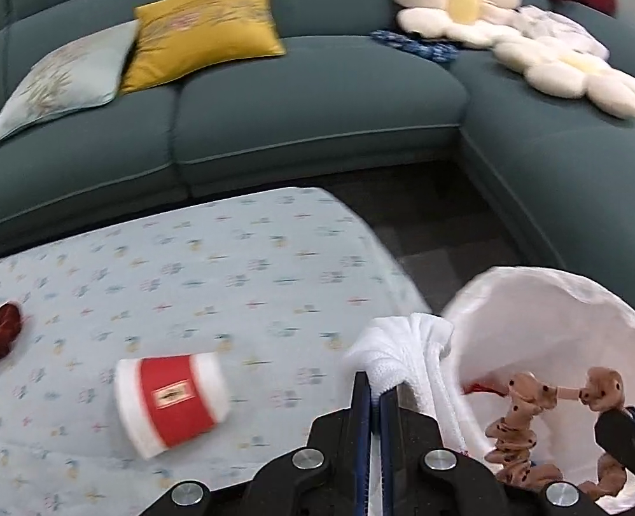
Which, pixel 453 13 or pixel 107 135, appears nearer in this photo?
pixel 107 135

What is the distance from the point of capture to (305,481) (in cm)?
7.1

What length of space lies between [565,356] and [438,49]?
0.933 m

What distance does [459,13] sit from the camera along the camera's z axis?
1.128 metres

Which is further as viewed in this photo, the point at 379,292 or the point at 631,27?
the point at 631,27

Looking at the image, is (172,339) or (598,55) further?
(598,55)

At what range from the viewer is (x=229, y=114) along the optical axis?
794mm

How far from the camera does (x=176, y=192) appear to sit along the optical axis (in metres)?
0.878

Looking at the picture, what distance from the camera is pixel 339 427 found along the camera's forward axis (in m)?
0.091

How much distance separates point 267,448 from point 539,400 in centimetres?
21.1

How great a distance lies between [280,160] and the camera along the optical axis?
2.827 feet

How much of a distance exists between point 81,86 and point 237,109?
0.446 m

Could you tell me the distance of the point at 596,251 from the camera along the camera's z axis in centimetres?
52.1

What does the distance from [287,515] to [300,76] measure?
916mm

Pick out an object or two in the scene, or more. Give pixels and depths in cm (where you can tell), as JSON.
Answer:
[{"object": "teal corner sofa", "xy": [310, 97], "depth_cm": 81.7}, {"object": "white knitted glove", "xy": [406, 354]}]

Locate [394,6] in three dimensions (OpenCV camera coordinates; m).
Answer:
(0.232, -0.874, 1.136)

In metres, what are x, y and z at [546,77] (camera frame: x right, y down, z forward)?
(0.533, -0.450, 0.756)

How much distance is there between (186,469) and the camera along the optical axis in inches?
10.47
